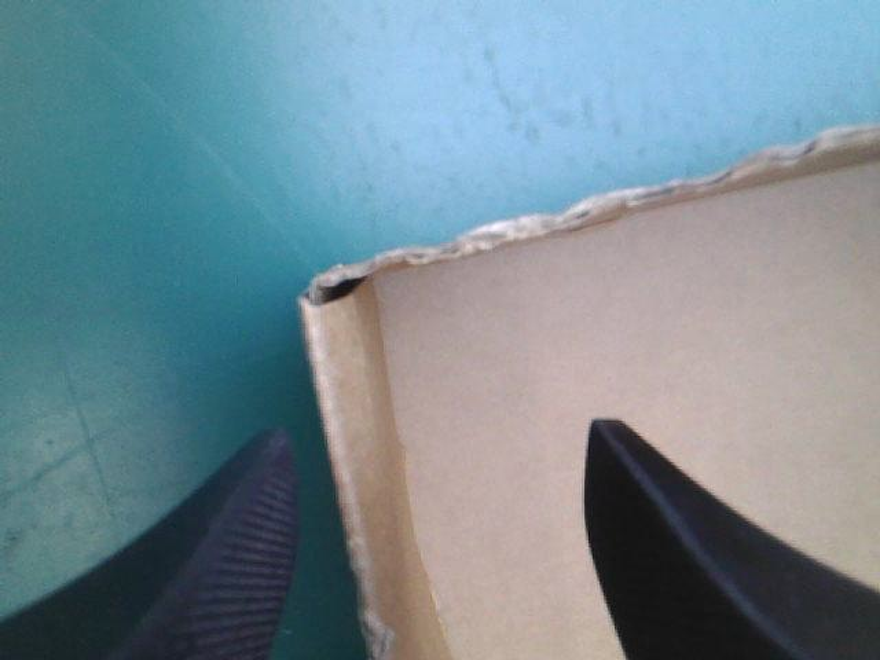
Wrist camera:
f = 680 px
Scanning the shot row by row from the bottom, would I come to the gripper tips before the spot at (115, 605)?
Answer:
no
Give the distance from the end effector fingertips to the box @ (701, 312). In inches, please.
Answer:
5.9 in
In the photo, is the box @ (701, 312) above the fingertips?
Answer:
yes
